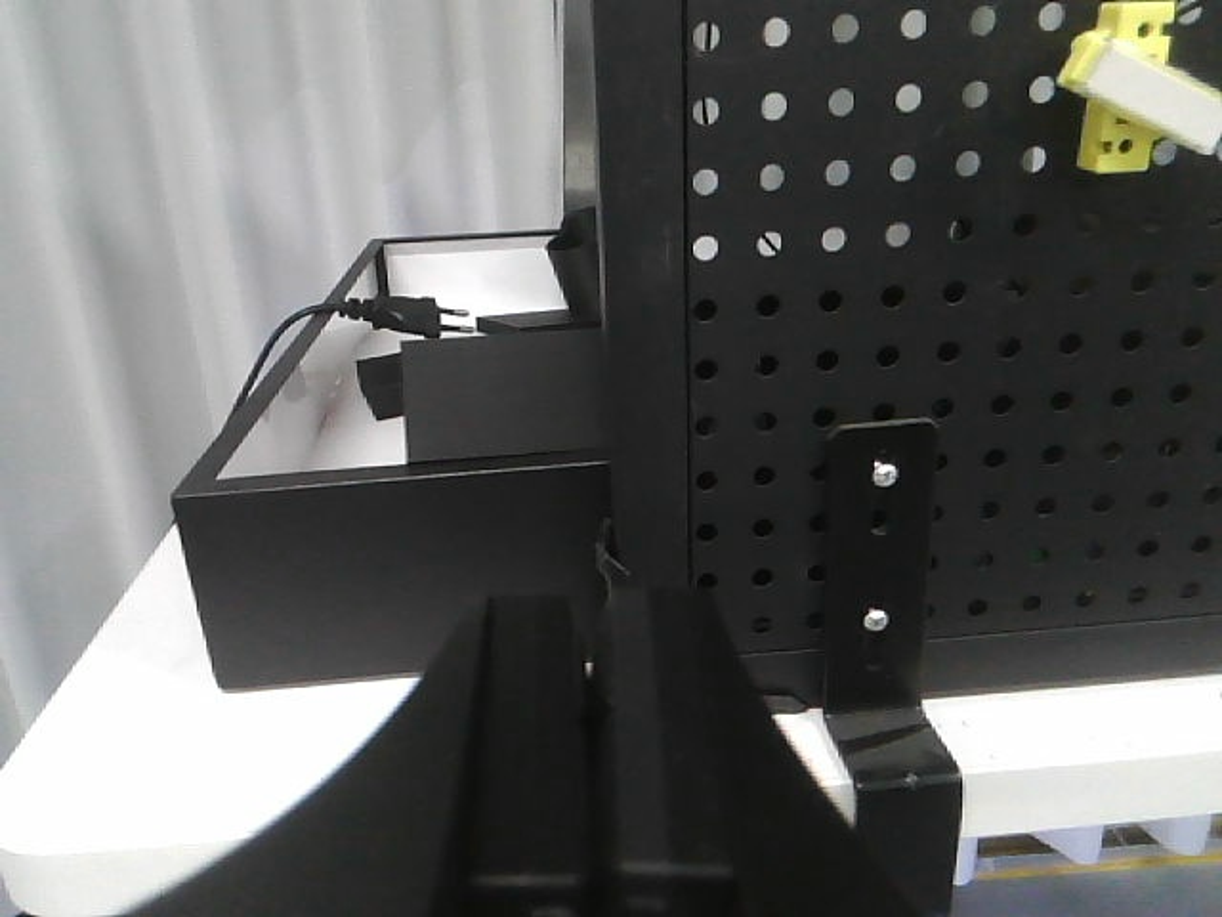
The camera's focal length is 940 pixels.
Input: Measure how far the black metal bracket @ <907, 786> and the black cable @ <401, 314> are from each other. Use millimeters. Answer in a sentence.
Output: Measured in 3D, the distance from the black metal bracket @ <907, 786> to the black cable @ <401, 314> is 326 millimetres.
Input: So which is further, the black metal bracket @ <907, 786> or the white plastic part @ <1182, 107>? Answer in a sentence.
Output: Given the black metal bracket @ <907, 786> and the white plastic part @ <1182, 107>, the farther one from the lens is the black metal bracket.
